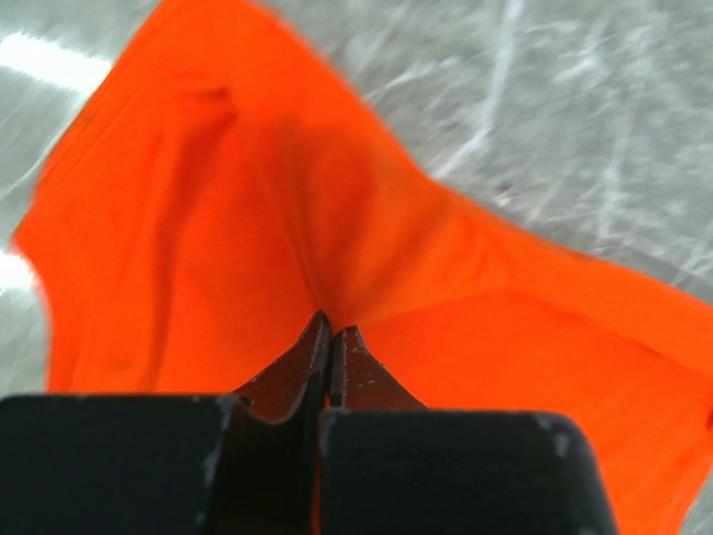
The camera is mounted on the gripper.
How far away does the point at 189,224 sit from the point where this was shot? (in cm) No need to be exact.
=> 21cm.
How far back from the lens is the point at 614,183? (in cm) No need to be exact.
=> 30cm.
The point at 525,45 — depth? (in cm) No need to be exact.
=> 25cm.
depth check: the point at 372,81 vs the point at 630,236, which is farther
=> The point at 630,236.
